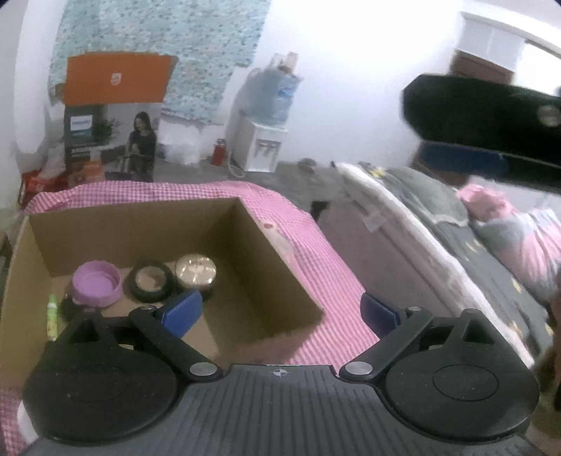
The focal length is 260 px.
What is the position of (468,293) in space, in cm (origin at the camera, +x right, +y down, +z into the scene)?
(41.4, 13.7, 46.2)

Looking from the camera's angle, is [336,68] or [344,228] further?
[336,68]

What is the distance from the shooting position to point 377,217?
67.3 centimetres

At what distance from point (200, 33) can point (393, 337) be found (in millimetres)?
1758

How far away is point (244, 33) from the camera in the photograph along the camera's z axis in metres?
1.315

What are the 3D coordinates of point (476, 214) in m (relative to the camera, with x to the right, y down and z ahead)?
(0.817, -0.072, 0.877)

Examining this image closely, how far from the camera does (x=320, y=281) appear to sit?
1.423 feet

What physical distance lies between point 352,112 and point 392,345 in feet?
7.502

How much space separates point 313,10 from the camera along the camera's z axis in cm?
133.2

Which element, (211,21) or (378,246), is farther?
(211,21)

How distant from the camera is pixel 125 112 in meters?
0.834

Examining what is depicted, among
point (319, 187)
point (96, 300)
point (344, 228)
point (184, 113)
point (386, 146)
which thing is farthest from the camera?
point (386, 146)

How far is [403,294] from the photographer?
0.615 m

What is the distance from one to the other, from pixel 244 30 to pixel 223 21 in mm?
153

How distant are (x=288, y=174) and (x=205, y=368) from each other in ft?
6.348

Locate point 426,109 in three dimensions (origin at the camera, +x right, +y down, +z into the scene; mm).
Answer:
(46, -39, 68)

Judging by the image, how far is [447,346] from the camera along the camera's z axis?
0.062 metres

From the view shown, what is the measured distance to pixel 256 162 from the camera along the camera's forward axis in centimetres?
174.8

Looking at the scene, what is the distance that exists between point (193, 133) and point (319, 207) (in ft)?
3.848

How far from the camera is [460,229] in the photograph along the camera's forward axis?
80.1 centimetres

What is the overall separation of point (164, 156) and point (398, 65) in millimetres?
2096

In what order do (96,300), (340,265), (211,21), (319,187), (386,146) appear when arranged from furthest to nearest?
(386,146) > (319,187) > (211,21) > (340,265) > (96,300)

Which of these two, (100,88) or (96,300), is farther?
(100,88)
